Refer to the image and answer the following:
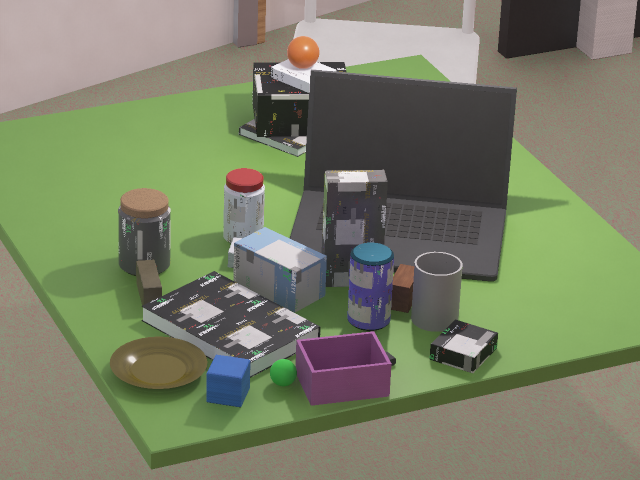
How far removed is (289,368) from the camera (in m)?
3.44

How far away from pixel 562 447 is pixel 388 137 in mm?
1271

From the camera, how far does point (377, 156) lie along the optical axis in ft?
12.89

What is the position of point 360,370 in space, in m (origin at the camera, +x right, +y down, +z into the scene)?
(0.058, 0.188, 3.411)

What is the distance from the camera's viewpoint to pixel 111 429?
195.35 inches

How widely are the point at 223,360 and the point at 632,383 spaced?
1.96 meters

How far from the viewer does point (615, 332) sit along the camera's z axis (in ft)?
11.89

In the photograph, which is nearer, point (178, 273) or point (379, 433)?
point (178, 273)

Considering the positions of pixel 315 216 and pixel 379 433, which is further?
pixel 379 433

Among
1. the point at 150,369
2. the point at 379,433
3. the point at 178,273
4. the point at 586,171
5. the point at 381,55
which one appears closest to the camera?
the point at 150,369

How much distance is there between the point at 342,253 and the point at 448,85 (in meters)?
0.38

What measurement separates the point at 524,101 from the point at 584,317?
2.79 m

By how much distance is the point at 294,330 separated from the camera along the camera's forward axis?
11.636ft

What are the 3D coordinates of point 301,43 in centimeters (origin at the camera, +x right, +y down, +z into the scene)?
(-3.2, -34.1, 410.0)

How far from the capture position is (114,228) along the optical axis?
3853 mm

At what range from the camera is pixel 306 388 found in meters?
3.43

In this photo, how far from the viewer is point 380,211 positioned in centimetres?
365.5
